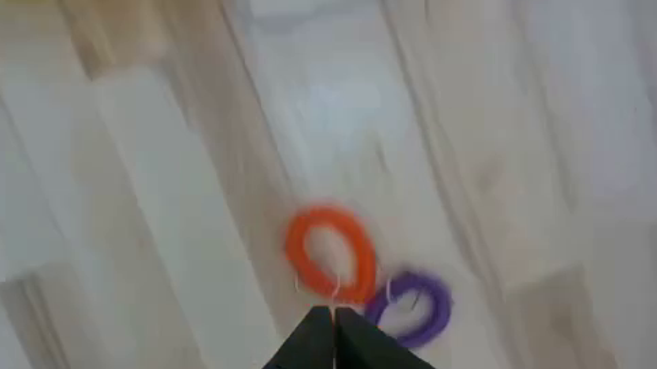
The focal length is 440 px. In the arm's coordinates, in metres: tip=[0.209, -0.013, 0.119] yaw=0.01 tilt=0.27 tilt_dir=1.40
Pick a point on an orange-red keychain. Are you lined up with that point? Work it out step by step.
Orange-red keychain: at (331, 253)
Where the gripper would land: (298, 259)
Gap right in the picture: about 0.017 m
Gap up in the picture: about 0.003 m
Picture right, in the arm's axes = (cos(yaw), sin(yaw)) = (cos(0.01), sin(0.01)) = (1.000, 0.010)
Picture up, in the arm's axes = (-sin(yaw), cos(yaw)) = (-0.010, 1.000)
Move = gap right * picture right + gap up * picture up = 0.017 * (1.000, 0.010) + 0.003 * (-0.010, 1.000) = (0.017, 0.003) m
Target = tip + move = (0.209, -0.013) + (0.017, 0.003) = (0.226, -0.010) m
Length of the move = sqrt(0.017^2 + 0.003^2) = 0.017 m
Lined up (within 0.02 m)? 0.017 < 0.02, so yes
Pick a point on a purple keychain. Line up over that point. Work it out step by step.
Purple keychain: at (411, 305)
Where the gripper would land: (298, 259)
Gap right in the picture: about 0.063 m
Gap up in the picture: about -0.026 m
Picture right, in the arm's axes = (cos(yaw), sin(yaw)) = (cos(0.01), sin(0.01)) = (1.000, 0.010)
Picture up, in the arm's axes = (-sin(yaw), cos(yaw)) = (-0.010, 1.000)
Move = gap right * picture right + gap up * picture up = 0.063 * (1.000, 0.010) + (-0.026) * (-0.010, 1.000) = (0.063, -0.025) m
Target = tip + move = (0.209, -0.013) + (0.063, -0.025) = (0.272, -0.038) m
Length of the move = sqrt(0.063^2 + (-0.025)^2) = 0.068 m
Lined up to begin with (within 0.02 m)? 0.068 >= 0.02, so no
